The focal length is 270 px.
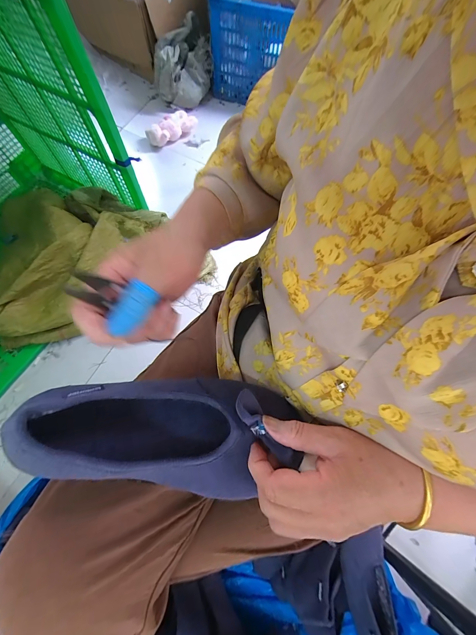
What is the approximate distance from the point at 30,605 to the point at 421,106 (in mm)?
423

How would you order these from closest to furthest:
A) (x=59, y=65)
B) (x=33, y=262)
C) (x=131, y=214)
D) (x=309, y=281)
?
(x=309, y=281), (x=59, y=65), (x=33, y=262), (x=131, y=214)

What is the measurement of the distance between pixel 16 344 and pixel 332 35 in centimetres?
101.8

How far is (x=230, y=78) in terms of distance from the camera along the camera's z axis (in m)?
1.244

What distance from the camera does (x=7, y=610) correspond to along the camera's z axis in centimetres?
19.9

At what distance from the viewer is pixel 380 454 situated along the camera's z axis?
209 mm

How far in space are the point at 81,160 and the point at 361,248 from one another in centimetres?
104.1

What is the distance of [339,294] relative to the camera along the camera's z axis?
187 mm

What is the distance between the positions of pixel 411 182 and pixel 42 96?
38.97 inches

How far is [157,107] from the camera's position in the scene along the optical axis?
1273mm

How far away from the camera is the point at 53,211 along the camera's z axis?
0.805 meters

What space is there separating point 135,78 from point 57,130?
0.883 m

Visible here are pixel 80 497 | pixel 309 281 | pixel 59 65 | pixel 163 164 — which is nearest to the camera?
pixel 309 281

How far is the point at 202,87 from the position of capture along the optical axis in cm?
124.0

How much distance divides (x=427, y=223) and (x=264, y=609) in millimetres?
914

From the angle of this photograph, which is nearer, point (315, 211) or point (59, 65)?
point (315, 211)

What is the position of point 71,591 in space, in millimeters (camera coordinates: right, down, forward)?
(-124, 203, 201)

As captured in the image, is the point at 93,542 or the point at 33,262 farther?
the point at 33,262

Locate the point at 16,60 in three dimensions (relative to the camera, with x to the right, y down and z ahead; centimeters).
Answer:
(-55.9, -64.9, 64.3)

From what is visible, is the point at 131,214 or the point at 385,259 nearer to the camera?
the point at 385,259

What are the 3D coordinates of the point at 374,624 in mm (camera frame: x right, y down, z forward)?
(258, 580, 521)

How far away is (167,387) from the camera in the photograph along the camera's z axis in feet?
0.802

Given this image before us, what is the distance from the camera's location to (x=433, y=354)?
149 millimetres
